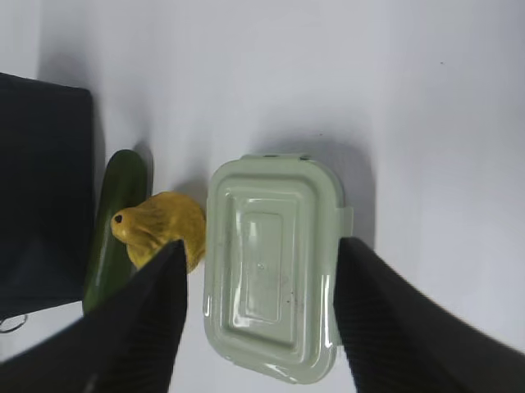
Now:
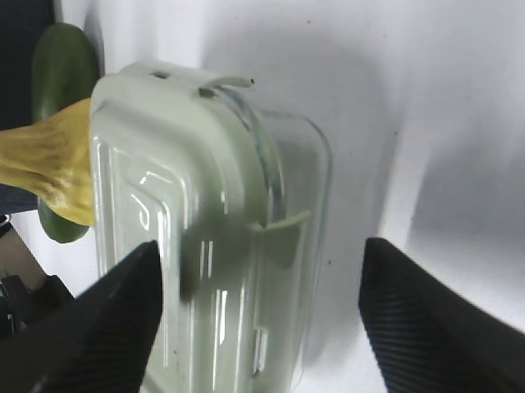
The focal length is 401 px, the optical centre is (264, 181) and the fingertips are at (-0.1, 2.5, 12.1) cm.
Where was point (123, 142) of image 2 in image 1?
[252, 187]
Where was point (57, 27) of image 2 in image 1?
[124, 152]
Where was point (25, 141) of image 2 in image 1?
[144, 213]
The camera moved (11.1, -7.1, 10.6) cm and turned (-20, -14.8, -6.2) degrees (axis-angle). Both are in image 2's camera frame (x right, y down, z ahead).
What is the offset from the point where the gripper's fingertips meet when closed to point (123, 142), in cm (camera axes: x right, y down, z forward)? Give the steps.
Match in image 1: (252, 187)
Lens distortion: small
Corrected for the turn = (252, 187) rotated by (20, 14.8, 6.2) degrees = (368, 44)
Disparity in x = 368 - 123 = 245 px
Pixels from centre = 368 - 264 = 104 px
Depth = (focal length * move right - pixels from centre * move ahead) / disparity = (401 * 11.1 - 104 * 10.6) / 245 = (4451.1 - 1102.4) / 245 = 3348.7 / 245 = 13.7 cm
Right of the camera = (x - centre x) * depth / focal length = (123 - 264) * 13.7 / 401 = -4.8 cm
Down from the camera = (y - centre y) * depth / focal length = (142 - 181) * 13.7 / 401 = -1.3 cm
From the fingertips = (right, down, depth) - fingertips = (-4.8, -1.3, 13.7) - (-0.1, 2.5, 12.1) = (-4.7, -3.8, 1.6) cm
Between the fingers? no
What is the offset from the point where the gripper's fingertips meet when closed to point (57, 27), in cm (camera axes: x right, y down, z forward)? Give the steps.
Match in image 1: (124, 152)
Lens distortion: small
Corrected for the turn = (124, 152) rotated by (20, 14.8, 6.2) degrees = (238, -4)
Disparity in x = 238 - 57 = 181 px
Pixels from centre = 238 - 264 = -26 px
Depth = (focal length * move right - pixels from centre * move ahead) / disparity = (401 * 11.1 - (-26) * 10.6) / 181 = (4451.1 - (-275.6)) / 181 = 4726.7 / 181 = 26.1 cm
Right of the camera: about -13.3 cm
Down from the camera: about -9.9 cm
From the fingertips = (right, down, depth) - fingertips = (-13.3, -9.9, 26.1) - (-0.1, 2.5, 12.1) = (-13.2, -12.4, 14.0) cm
Between the fingers? no
